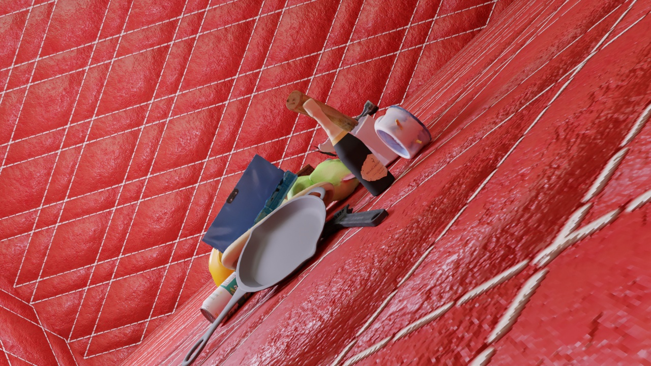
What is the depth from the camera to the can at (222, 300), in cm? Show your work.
Opposite edges: (200, 309), (235, 274)
True span parallel to the image plane ≈ 9.5 cm
Apparent span = √((235 - 200)² + (309 - 274)²) = 49 px
Focal length ≈ 470 px
Depth = focal length · true span / apparent span = 470 · 9.5 / 49 = 91.1 cm
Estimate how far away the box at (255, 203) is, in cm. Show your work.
Opposite edges: (276, 167), (220, 252)
True span parallel to the image plane ≈ 21.6 cm
Apparent span = √((276 - 220)² + (252 - 167)²) = 102 px
Depth = focal length · true span / apparent span = 470 · 21.6 / 102 = 99.5 cm
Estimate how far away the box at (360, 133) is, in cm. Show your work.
Opposite edges: (321, 151), (373, 117)
True span parallel to the image plane ≈ 12.1 cm
Apparent span = √((373 - 321)² + (151 - 117)²) = 62 px
Depth = focal length · true span / apparent span = 470 · 12.1 / 62 = 91.7 cm
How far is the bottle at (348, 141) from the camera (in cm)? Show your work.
Opposite edges: (305, 101), (386, 189)
True span parallel to the image plane ≈ 18.8 cm
Apparent span = √((386 - 305)² + (189 - 101)²) = 120 px
Depth = focal length · true span / apparent span = 470 · 18.8 / 120 = 73.6 cm
